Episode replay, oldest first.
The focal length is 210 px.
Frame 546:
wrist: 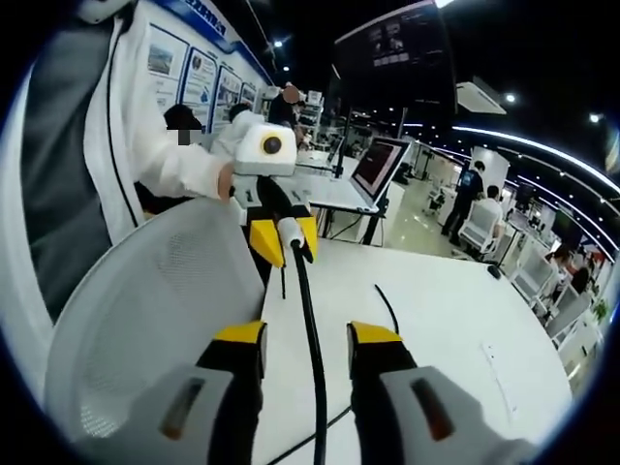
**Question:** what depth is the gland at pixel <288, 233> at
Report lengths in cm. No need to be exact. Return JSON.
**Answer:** {"answer_cm": 16}

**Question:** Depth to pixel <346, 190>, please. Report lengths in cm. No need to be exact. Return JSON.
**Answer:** {"answer_cm": 74}

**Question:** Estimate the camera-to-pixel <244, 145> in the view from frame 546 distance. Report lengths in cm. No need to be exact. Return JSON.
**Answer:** {"answer_cm": 21}

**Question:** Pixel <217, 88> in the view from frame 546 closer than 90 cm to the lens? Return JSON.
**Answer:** {"answer": false}

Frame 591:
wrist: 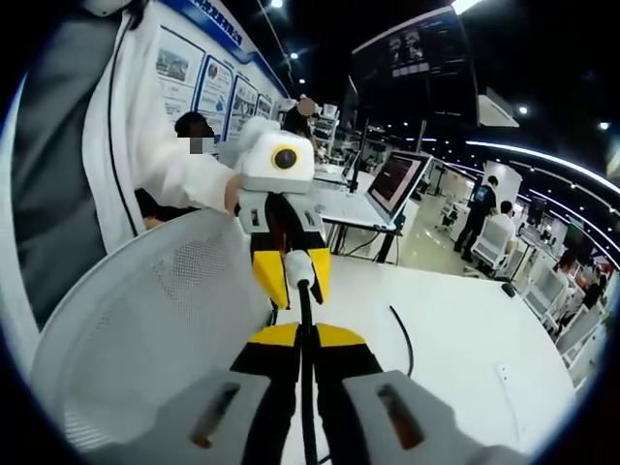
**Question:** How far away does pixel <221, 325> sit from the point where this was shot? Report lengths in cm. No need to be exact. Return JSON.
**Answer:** {"answer_cm": 26}

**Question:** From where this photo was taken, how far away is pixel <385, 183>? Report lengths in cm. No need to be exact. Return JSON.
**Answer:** {"answer_cm": 70}

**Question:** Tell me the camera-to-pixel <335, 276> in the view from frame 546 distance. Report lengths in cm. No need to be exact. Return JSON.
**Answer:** {"answer_cm": 53}

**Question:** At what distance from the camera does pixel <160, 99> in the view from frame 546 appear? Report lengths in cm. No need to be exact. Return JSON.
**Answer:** {"answer_cm": 105}

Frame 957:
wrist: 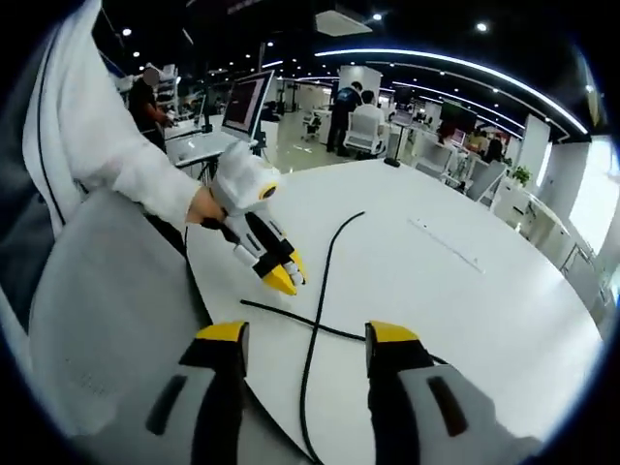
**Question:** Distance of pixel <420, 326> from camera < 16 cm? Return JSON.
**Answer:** {"answer": false}

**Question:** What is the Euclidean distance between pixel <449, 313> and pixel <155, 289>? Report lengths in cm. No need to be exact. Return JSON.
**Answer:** {"answer_cm": 52}

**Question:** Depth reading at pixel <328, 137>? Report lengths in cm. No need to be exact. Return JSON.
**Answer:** {"answer_cm": 384}

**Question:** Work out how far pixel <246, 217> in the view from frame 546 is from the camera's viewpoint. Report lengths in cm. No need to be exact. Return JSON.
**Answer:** {"answer_cm": 19}

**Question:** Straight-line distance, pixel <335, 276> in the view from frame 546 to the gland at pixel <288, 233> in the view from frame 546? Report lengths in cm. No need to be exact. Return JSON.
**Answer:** {"answer_cm": 39}

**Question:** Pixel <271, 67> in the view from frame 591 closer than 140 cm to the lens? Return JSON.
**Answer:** {"answer": false}

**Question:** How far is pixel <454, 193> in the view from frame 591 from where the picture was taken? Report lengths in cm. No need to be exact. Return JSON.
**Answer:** {"answer_cm": 443}

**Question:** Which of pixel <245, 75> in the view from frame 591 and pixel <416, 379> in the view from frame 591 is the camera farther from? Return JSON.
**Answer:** {"answer": "pixel <245, 75> in the view from frame 591"}

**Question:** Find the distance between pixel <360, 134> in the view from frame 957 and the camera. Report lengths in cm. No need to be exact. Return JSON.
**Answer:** {"answer_cm": 252}

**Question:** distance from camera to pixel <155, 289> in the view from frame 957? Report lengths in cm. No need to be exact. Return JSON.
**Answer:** {"answer_cm": 23}

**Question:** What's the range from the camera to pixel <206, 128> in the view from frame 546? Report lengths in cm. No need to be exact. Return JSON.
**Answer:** {"answer_cm": 201}

